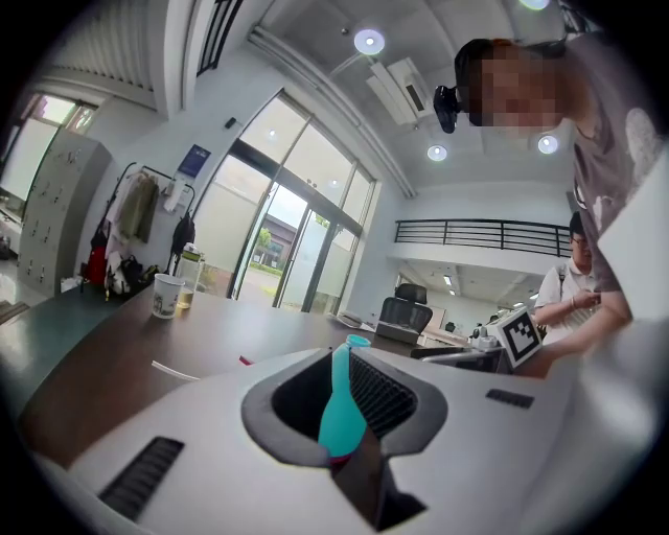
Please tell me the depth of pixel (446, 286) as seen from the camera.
roughly 523.7 cm
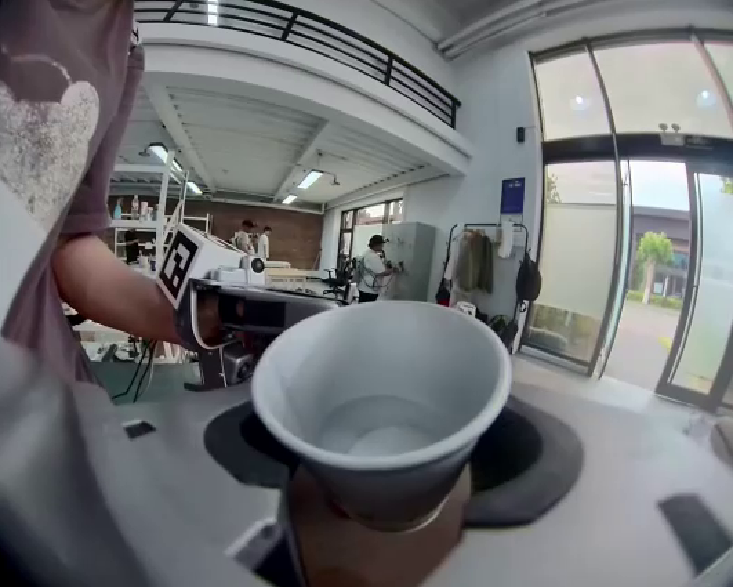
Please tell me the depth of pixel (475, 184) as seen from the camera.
roughly 236.5 cm
